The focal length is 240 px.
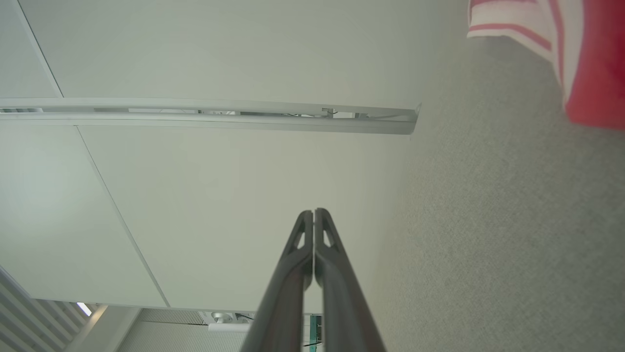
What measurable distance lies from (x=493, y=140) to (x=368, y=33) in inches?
19.94

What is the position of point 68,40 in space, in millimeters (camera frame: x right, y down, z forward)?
(-640, -406, 592)

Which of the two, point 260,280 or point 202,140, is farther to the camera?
point 260,280

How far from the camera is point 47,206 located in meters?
0.840

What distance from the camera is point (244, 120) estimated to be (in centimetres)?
68.7

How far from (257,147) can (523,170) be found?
2.165ft

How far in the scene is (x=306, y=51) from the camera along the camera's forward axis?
1.954 ft

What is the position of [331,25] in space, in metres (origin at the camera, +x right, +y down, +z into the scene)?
(0.046, -0.402, 0.561)

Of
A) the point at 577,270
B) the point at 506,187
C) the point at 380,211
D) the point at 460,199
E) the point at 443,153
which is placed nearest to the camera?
the point at 577,270

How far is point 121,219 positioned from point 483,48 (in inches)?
43.65

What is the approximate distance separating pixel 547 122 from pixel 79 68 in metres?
0.976

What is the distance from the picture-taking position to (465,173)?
0.226m

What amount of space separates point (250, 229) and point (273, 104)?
456mm

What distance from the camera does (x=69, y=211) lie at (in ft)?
2.788

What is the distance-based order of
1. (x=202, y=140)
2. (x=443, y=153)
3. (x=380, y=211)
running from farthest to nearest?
(x=380, y=211) → (x=202, y=140) → (x=443, y=153)

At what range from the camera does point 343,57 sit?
59.9 cm

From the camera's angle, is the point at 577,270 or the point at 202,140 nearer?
the point at 577,270

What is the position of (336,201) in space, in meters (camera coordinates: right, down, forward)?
(0.082, 0.019, 0.826)

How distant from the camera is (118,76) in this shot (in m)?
0.641

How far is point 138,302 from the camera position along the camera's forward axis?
1.111 metres

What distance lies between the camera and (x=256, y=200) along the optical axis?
32.53 inches

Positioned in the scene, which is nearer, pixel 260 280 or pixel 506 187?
pixel 506 187

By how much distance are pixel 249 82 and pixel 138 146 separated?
1.304 ft
